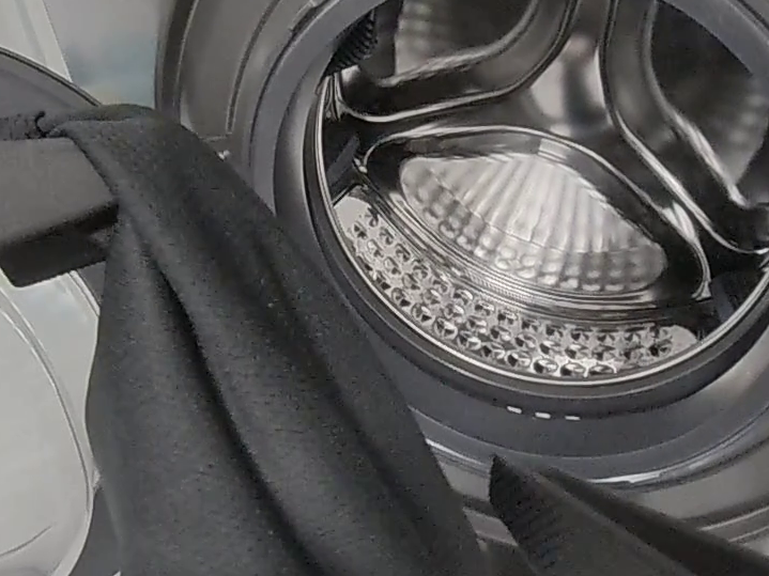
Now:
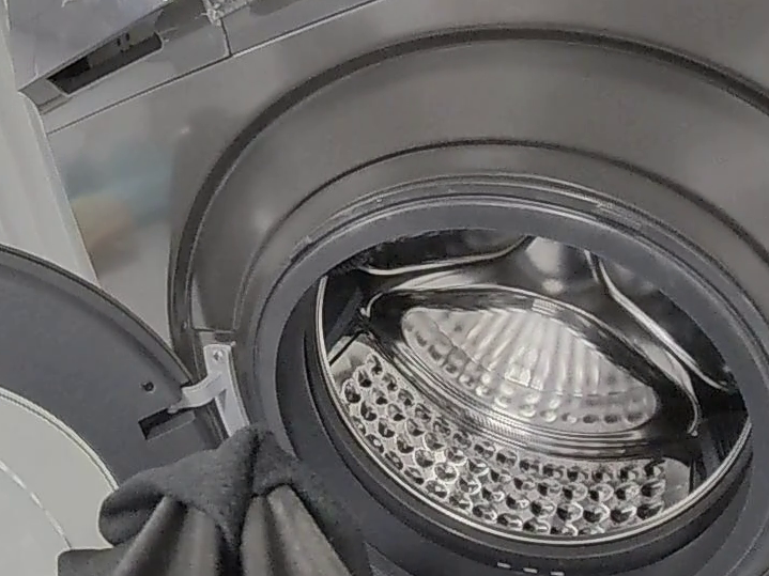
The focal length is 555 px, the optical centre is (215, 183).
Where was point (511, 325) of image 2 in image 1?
[514, 177]
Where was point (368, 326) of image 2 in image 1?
[363, 179]
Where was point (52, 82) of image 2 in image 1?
out of view
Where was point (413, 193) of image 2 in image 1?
out of view
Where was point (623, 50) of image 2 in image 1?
out of view
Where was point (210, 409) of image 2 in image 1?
hidden
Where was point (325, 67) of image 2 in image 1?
out of view
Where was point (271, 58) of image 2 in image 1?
out of view
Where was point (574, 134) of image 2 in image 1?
out of view
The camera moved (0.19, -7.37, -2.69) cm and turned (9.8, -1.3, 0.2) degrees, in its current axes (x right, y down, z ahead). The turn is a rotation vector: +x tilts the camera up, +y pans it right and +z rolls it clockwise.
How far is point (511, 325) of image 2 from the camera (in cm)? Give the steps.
Same point in image 1: (514, 177)
Lens distortion: too large to triangulate
Estimated depth: about 54.3 cm
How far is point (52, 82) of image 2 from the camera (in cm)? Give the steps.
Same point in image 1: out of view, so can't triangulate
Estimated depth: about 40.2 cm
